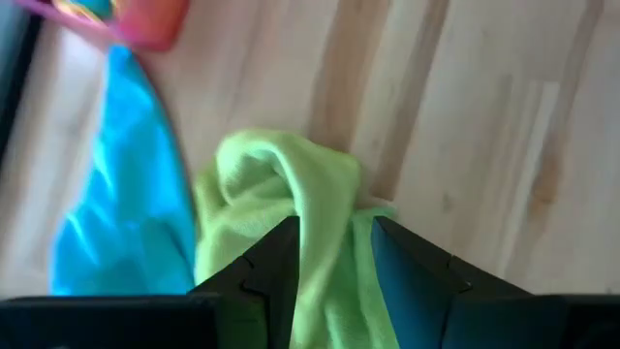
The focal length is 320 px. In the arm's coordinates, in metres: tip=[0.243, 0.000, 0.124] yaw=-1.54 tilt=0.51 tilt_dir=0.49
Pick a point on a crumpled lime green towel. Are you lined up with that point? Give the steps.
Crumpled lime green towel: at (282, 195)
Spot straight below the gripper: (369, 219)
Gap right in the picture ≈ -0.062 m
Gap up in the picture ≈ 0.018 m
Picture right, in the arm's axes = (cos(yaw), sin(yaw)) = (cos(-1.54), sin(-1.54)) = (0.031, -1.000)
Picture up, in the arm's axes = (-sin(yaw), cos(yaw)) = (1.000, 0.031)
Move = gap right × picture right + gap up × picture up = -0.062 × (0.031, -1.000) + 0.018 × (1.000, 0.031) = (0.016, 0.063) m
New position = tip + move = (0.243, 0.000) + (0.016, 0.063) = (0.259, 0.063) m
Distance to move = √(0.016² + 0.063²) = 0.065 m
Lined up (within 0.02 m)? 0.065 ≥ 0.02, so no
